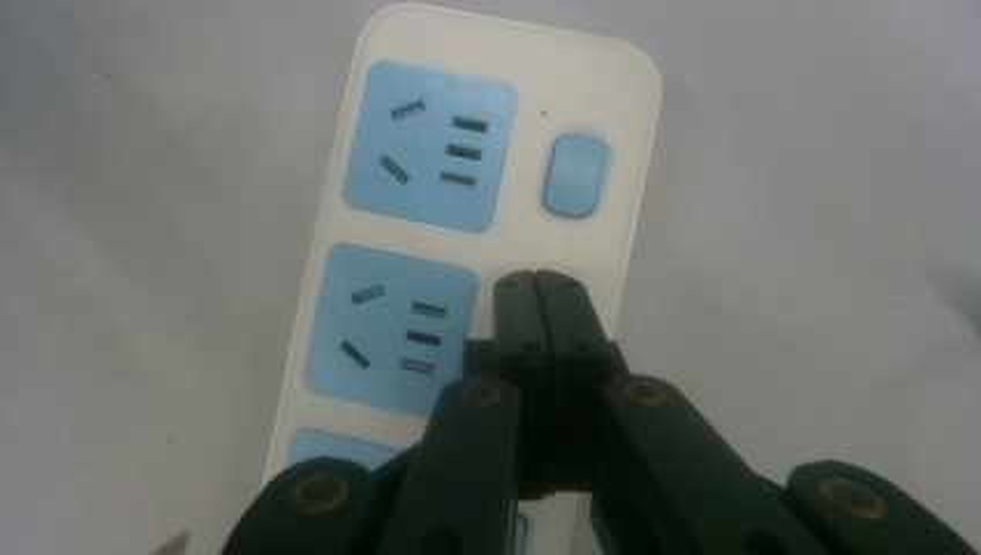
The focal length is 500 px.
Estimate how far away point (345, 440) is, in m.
0.111
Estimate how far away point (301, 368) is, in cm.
11.3
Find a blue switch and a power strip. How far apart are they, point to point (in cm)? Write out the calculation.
Blue switch: pixel (574, 183), depth ≈ 10.4 cm
Power strip: pixel (489, 169), depth ≈ 10.8 cm
Gap across the image ≈ 1.8 cm
Depth gap = 10.8 - 10.4 = 0.4 cm
Distance = √(gap across the image² + depth gap²) = √(1.8² + 0.4²) = 1.8 cm
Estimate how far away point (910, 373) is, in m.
0.136
